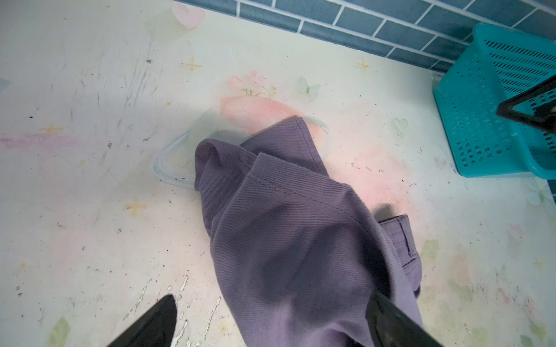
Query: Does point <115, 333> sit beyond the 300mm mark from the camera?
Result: no
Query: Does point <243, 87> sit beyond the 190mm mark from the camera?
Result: yes
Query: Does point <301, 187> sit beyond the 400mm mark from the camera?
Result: no
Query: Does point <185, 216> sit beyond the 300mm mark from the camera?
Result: no
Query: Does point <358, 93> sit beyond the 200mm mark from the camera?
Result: yes
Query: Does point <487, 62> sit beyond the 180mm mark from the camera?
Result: yes
